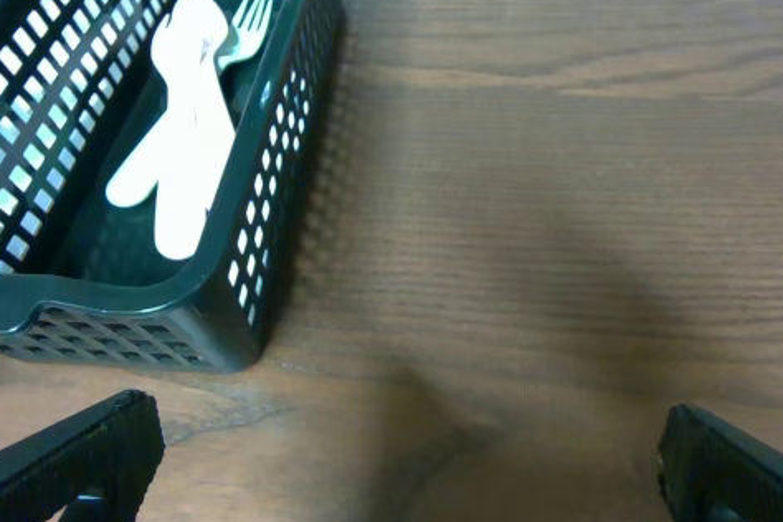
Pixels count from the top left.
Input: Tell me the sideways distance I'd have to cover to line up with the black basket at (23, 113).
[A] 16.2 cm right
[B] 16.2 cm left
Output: B
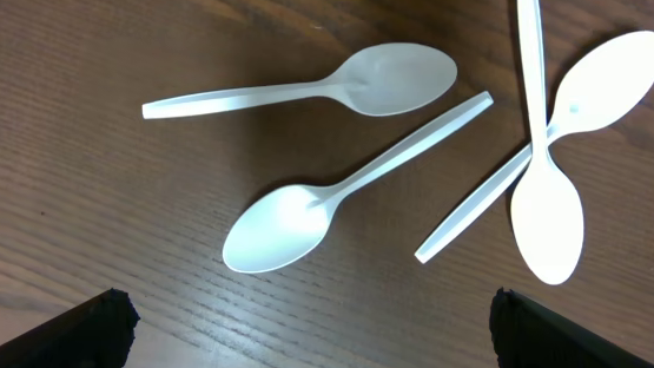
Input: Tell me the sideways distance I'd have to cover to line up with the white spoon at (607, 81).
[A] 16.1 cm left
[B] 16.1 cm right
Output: B
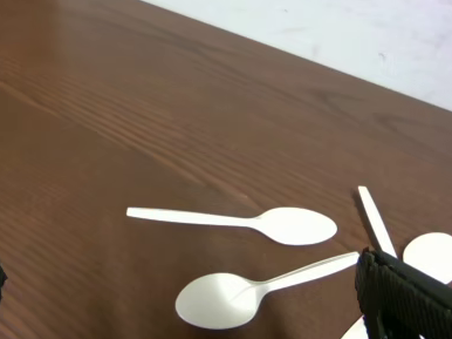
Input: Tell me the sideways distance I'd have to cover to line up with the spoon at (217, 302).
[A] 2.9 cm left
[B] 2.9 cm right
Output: B
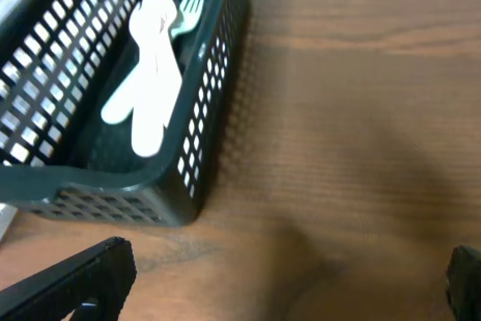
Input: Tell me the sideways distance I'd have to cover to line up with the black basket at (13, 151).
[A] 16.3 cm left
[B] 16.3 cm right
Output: A
